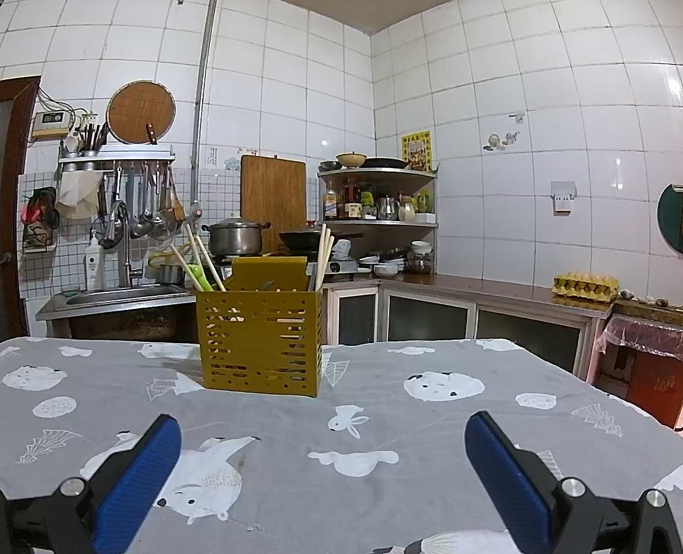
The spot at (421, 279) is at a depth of 1.79 meters.
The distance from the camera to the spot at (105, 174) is 1.30 meters.
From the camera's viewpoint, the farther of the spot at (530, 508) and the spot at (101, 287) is the spot at (101, 287).
